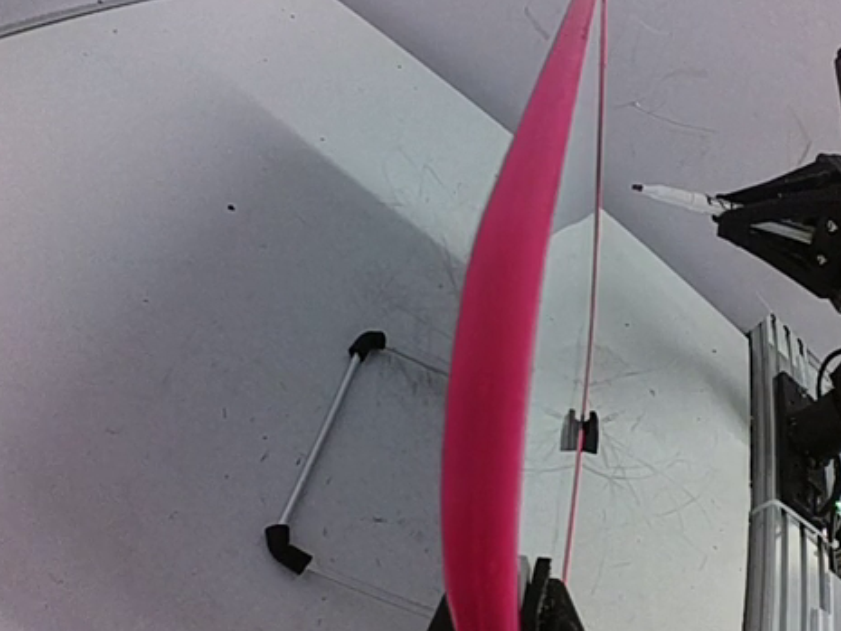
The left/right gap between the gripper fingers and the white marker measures 115 millimeters to the right.
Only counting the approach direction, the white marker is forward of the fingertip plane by 252 millimeters.
